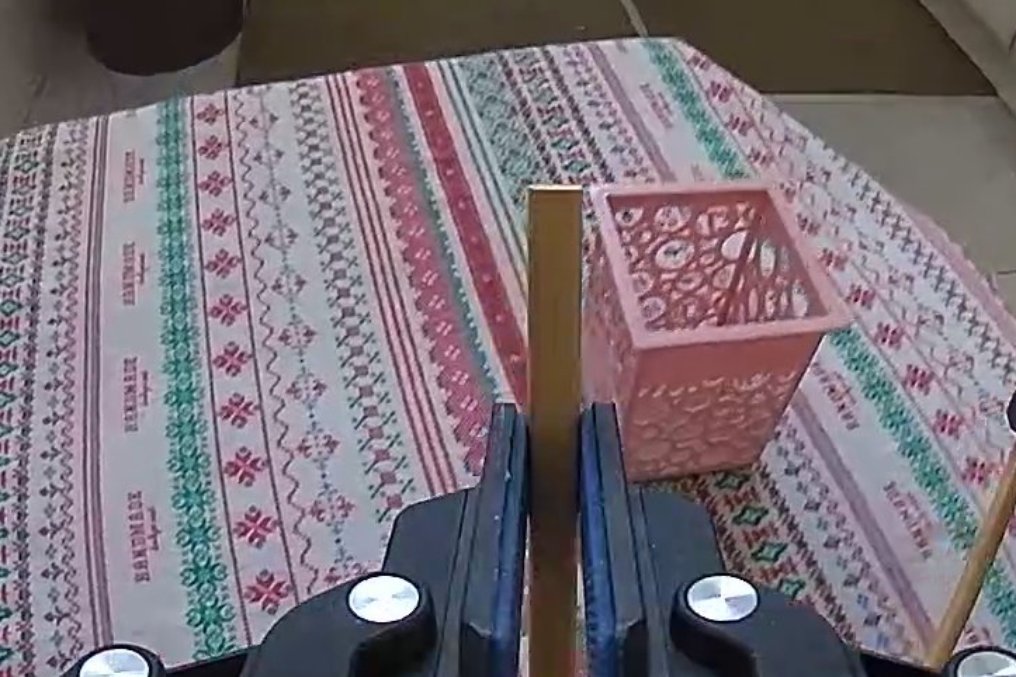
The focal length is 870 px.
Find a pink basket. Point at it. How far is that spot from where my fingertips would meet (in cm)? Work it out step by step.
Where the fingertips would meet: at (559, 448), depth ≈ 13.1 cm
Pink basket: at (742, 332), depth ≈ 28.0 cm
Ahead = object depth - fingertip depth = 28.0 - 13.1 = 14.9 cm
Right of the fingertips ≈ 6.0 cm
Down from the fingertips ≈ 0.2 cm
Total distance = √(ahead² + right² + down²) = √(14.9² + 6.0² + 0.2²) = 16.1 cm
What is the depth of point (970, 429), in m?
0.38
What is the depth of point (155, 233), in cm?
41.4
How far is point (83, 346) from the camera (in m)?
0.36
